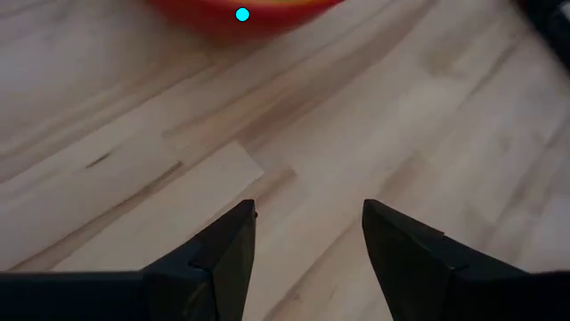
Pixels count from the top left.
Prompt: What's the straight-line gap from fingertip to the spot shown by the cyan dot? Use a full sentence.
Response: The gap between the jaw tips and the spot shown by the cyan dot is about 15.6cm.

